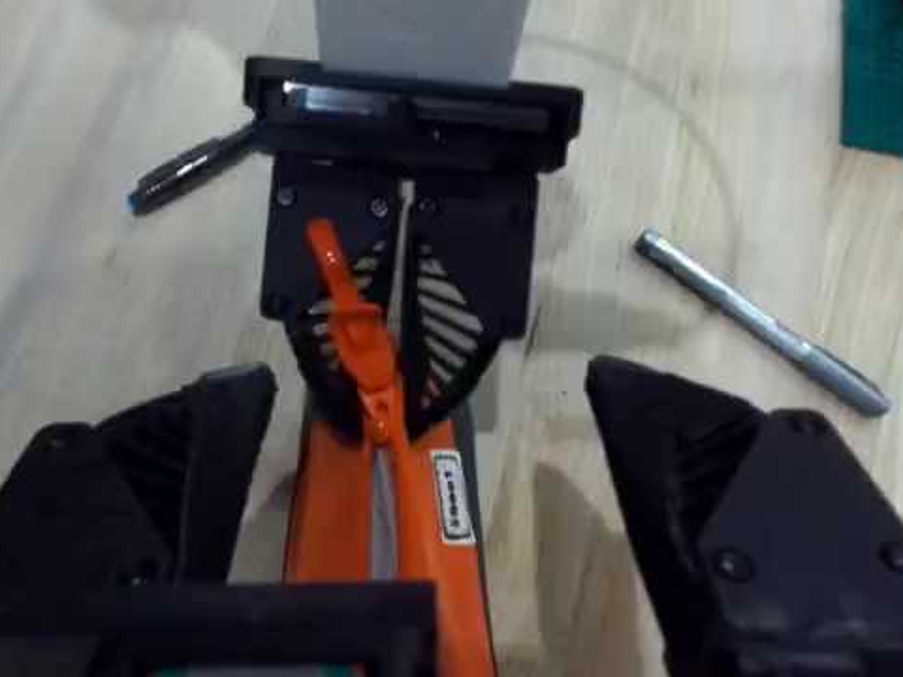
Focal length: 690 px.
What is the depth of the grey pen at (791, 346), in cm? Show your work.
True size: about 14.2 cm
Opposite edges: (636, 239), (887, 412)
Size in pixels = sqrt((887 - 636)^2 + (412 - 239)^2) = 305 px
Distance from the camera = focal length * true size / size in pixels = 690 * 14.2 / 305 = 32.1 cm
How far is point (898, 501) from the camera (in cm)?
32.3
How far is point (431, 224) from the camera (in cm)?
21.9
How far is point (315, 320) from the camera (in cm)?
22.9
